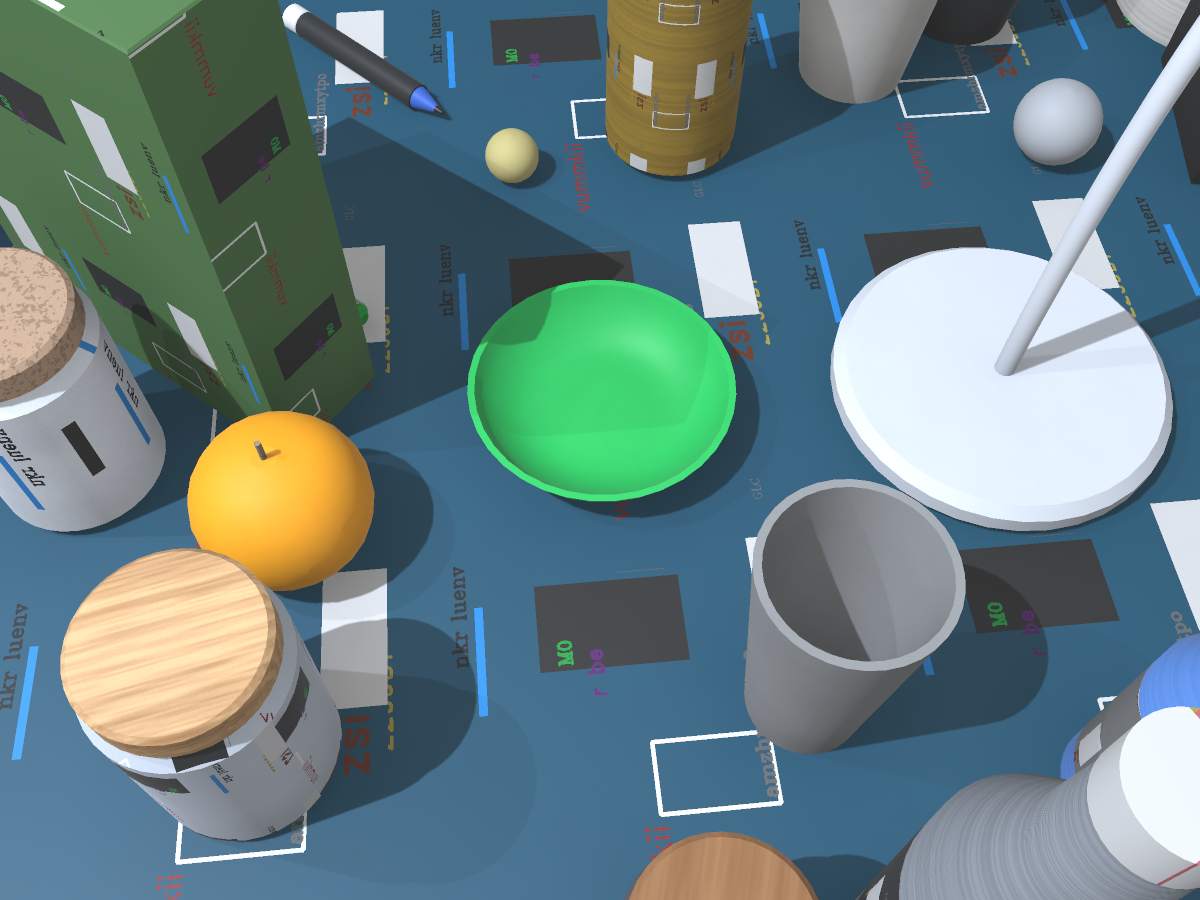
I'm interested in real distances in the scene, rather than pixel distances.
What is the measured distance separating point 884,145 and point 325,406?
0.323 meters

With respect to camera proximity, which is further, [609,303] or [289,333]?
[609,303]

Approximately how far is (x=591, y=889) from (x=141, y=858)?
0.164m

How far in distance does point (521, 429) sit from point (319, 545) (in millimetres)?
113

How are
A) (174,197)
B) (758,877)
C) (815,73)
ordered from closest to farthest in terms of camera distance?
1. (758,877)
2. (174,197)
3. (815,73)

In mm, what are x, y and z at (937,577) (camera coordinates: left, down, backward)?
(-110, 41, -388)

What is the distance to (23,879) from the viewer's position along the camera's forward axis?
16.96 inches

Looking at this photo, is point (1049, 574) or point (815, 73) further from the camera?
point (815, 73)

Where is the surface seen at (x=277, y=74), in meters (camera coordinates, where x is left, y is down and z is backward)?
(0.106, -0.123, -0.392)

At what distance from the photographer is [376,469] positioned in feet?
1.714

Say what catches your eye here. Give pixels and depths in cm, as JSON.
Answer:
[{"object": "bowl", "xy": [601, 390], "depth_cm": 54.1}, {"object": "ball", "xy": [1058, 121], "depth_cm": 59.0}]

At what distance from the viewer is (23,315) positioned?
0.428m

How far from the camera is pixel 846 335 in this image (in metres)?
0.542

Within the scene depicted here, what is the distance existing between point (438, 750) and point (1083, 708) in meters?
0.252

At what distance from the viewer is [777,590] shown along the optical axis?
432mm

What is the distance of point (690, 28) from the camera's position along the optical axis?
1.743ft

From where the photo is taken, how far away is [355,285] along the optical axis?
1.891ft

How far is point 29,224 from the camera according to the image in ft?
1.651
